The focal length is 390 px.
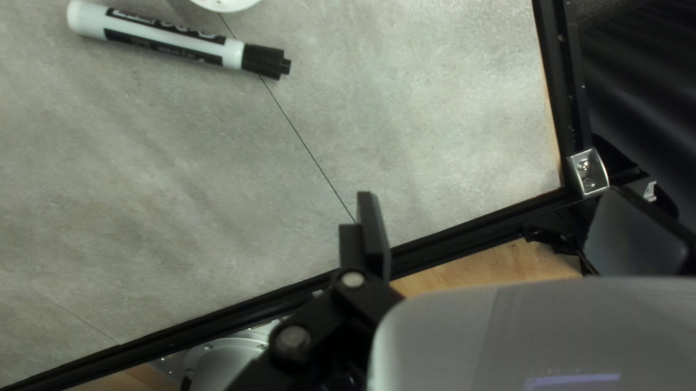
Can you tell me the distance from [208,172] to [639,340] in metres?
0.26

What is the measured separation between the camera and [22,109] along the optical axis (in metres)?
0.24

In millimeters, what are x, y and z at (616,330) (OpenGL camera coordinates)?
(49, -24, -71)

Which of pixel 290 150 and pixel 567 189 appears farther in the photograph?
pixel 567 189

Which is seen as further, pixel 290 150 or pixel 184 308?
pixel 184 308

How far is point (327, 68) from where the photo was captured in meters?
0.24

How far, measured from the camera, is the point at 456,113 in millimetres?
260

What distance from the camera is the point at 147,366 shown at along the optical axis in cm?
42.7

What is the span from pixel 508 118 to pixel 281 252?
7.89 inches

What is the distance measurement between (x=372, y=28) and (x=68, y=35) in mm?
169

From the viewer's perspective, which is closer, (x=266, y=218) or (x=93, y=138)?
(x=93, y=138)

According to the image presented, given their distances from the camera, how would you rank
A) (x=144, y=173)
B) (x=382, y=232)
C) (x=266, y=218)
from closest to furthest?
(x=382, y=232), (x=144, y=173), (x=266, y=218)

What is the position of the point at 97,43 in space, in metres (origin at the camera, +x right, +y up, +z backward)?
(-0.139, 0.087, -0.219)

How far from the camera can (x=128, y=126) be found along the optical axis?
0.25 meters

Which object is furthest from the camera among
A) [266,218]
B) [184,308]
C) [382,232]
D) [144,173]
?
[184,308]

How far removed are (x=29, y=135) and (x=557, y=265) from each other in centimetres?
41.8

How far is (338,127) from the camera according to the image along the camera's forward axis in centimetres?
26.1

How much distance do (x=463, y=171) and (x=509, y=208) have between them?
0.05 metres

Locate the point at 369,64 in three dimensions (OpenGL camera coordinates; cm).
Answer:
(1.5, 8.2, -23.8)

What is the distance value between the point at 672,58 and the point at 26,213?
53.6 cm

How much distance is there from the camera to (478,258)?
345 millimetres

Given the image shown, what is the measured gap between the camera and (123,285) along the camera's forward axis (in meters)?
0.34

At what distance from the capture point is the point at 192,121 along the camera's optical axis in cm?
25.1
